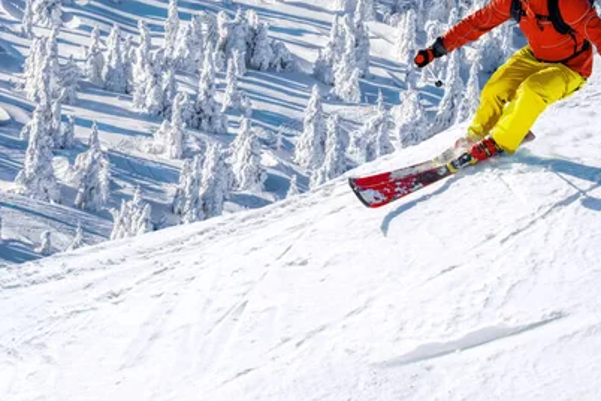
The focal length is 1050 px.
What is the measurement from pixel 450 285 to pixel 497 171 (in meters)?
2.02

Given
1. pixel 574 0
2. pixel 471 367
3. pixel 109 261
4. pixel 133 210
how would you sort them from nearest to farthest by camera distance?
pixel 471 367 < pixel 574 0 < pixel 109 261 < pixel 133 210

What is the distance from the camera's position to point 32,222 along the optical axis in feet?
252

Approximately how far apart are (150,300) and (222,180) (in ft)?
228

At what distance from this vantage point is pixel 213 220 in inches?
557

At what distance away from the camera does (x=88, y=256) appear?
13.8 meters

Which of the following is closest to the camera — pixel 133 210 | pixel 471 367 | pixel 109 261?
pixel 471 367

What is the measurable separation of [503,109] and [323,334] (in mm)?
3559

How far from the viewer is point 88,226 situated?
7843 cm

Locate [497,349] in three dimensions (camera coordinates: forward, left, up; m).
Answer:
(8.16, -1.53, -1.16)

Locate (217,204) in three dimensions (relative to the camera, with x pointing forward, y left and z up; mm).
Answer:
(78962, 6199, -276)

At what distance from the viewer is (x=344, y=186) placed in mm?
12434

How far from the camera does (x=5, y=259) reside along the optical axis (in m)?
71.2

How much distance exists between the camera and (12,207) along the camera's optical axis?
78.3m

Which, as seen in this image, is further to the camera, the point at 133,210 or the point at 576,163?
the point at 133,210

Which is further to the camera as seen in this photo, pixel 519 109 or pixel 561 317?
pixel 519 109

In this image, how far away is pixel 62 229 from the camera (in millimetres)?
76866

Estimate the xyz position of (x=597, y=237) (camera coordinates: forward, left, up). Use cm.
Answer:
(906, -258, -32)

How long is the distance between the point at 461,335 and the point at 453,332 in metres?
0.08

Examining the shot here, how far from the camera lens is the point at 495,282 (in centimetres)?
887

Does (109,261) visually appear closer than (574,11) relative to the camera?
No

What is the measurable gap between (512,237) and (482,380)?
1881mm

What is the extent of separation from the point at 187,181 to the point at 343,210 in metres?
69.6
